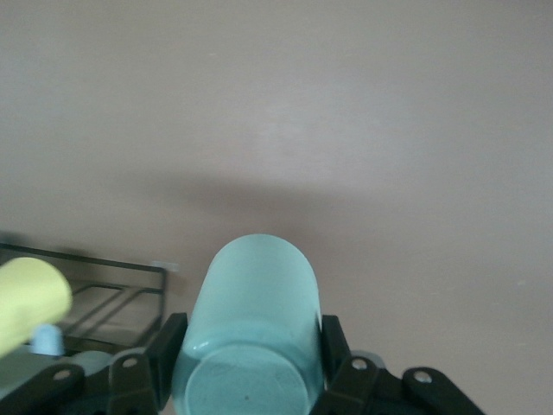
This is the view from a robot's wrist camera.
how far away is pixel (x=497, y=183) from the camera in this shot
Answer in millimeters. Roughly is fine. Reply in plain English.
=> Roughly 383 millimeters.
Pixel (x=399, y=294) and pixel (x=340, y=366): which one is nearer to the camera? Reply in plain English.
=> Pixel (x=340, y=366) is nearer.
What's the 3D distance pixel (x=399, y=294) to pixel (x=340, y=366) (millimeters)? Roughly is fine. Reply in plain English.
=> About 323 millimeters.
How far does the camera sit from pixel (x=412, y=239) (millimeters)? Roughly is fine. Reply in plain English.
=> Roughly 396 millimeters from the viewpoint.
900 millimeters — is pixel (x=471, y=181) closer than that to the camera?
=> yep
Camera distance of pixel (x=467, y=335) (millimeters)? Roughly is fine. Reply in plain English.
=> About 412 millimeters from the camera.
